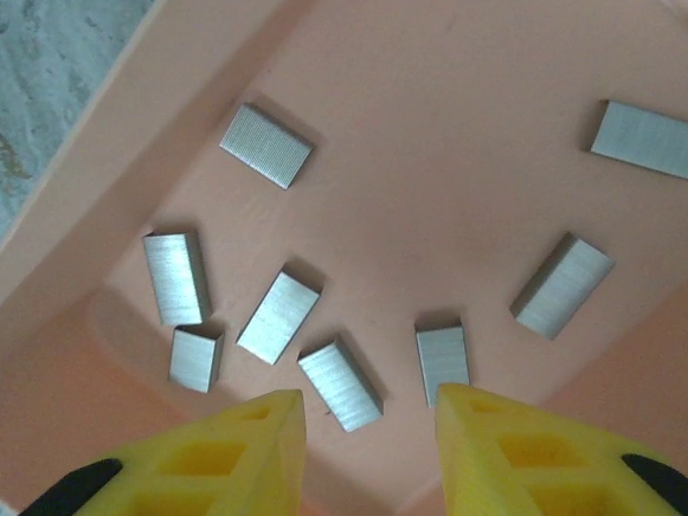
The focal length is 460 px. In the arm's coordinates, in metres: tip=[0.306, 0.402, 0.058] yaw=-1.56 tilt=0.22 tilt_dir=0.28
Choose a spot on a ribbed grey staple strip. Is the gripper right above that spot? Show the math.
Ribbed grey staple strip: at (257, 137)
Going straight down, the gripper lands at: (376, 331)
Error right in the image ≈ -0.027 m
Error up in the image ≈ 0.053 m
Image right, in the arm's axes = (cos(yaw), sin(yaw)) = (cos(-1.56), sin(-1.56)) = (0.011, -1.000)
Image up, in the arm's axes = (-sin(yaw), cos(yaw)) = (1.000, 0.011)
Move = error right * image right + error up * image up = -0.027 * (0.011, -1.000) + 0.053 * (1.000, 0.011) = (0.053, 0.028) m
Target = tip + move = (0.306, 0.402) + (0.053, 0.028) = (0.359, 0.430) m
Distance to move = sqrt(0.053^2 + 0.028^2) = 0.060 m
Lined up (within 0.02 m)? 0.060 >= 0.02, so no
